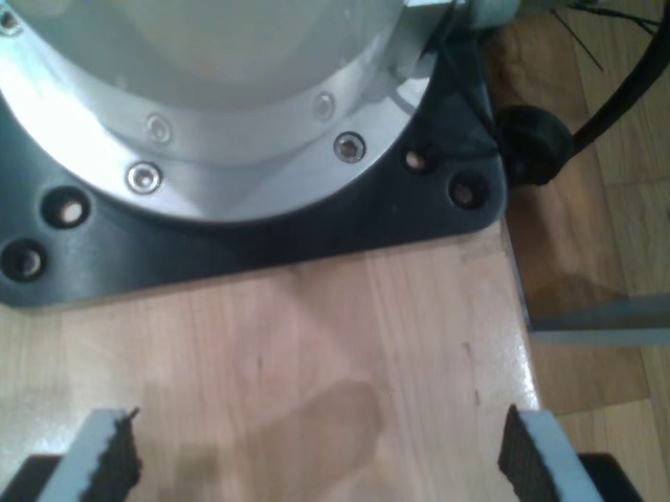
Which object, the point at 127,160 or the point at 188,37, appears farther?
the point at 127,160

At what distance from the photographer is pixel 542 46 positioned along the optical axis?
1032 mm

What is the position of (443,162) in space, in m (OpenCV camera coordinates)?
(0.031, -0.027, 0.188)

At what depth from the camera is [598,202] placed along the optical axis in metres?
0.989

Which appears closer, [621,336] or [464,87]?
[464,87]

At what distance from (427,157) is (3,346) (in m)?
0.123

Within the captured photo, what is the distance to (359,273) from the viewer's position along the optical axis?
0.185 meters

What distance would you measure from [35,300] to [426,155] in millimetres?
109

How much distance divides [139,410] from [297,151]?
8.7 cm

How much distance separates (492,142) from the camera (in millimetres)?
190

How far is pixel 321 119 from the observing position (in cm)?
11.9

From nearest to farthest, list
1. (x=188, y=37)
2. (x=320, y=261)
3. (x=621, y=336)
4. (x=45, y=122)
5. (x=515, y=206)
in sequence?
(x=188, y=37) → (x=45, y=122) → (x=320, y=261) → (x=621, y=336) → (x=515, y=206)

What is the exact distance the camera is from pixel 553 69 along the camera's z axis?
103.1 centimetres

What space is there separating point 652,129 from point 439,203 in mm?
967

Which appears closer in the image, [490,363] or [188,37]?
[188,37]

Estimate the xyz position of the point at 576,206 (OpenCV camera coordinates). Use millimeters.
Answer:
(367, -75, 983)

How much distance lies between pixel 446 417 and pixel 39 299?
116 mm

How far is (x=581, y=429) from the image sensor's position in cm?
92.3

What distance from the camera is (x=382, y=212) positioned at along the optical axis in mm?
174

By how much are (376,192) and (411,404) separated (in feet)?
0.200

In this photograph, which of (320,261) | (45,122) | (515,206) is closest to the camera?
(45,122)

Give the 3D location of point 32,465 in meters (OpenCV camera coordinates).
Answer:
(-0.054, 0.038, 0.115)

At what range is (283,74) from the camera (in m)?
0.094
